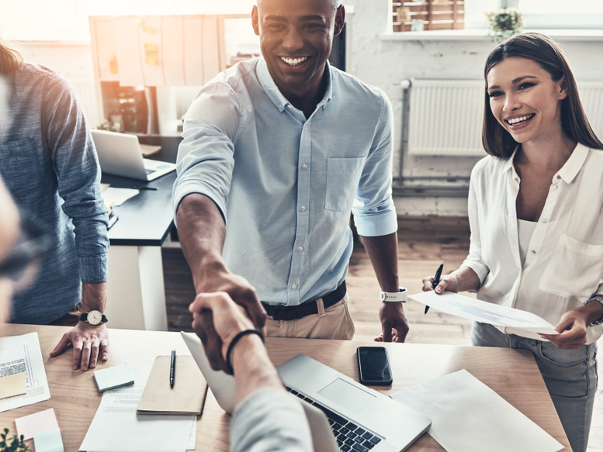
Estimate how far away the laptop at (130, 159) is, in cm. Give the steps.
Opposite edges: (96, 150), (176, 165)
Physical size parallel to the image plane ≈ 37.9 cm
Size in the image = √((176 - 96)² + (165 - 150)²) = 81 px
Focal length ≈ 490 px
Depth = focal length × physical size / size in the image = 490 × 37.9 / 81 = 229.3 cm
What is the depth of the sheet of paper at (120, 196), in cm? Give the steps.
Opposite edges: (102, 197), (139, 190)
Physical size parallel to the image plane ≈ 16.4 cm
Size in the image = √((139 - 102)² + (197 - 190)²) = 38 px
Depth = focal length × physical size / size in the image = 490 × 16.4 / 38 = 211.5 cm
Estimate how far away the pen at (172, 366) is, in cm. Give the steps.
Opposite edges: (173, 349), (171, 388)
Physical size parallel to the image plane ≈ 8.2 cm
Size in the image = √((173 - 171)² + (388 - 349)²) = 39 px
Depth = focal length × physical size / size in the image = 490 × 8.2 / 39 = 103.0 cm
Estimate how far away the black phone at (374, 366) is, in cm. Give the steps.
Opposite edges: (374, 346), (374, 385)
Physical size parallel to the image plane ≈ 8.4 cm
Size in the image = 385 - 346 = 39 px
Depth = focal length × physical size / size in the image = 490 × 8.4 / 39 = 105.5 cm
